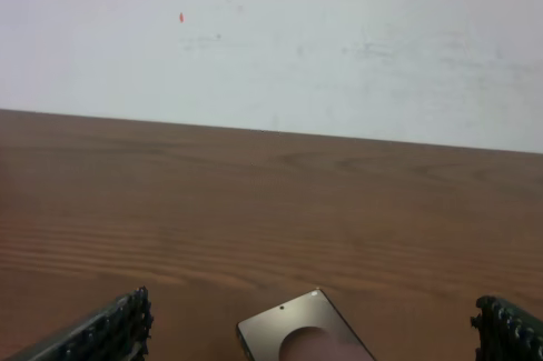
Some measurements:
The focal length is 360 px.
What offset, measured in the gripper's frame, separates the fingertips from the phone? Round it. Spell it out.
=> one centimetre to the left / sixteen centimetres down / twelve centimetres forward
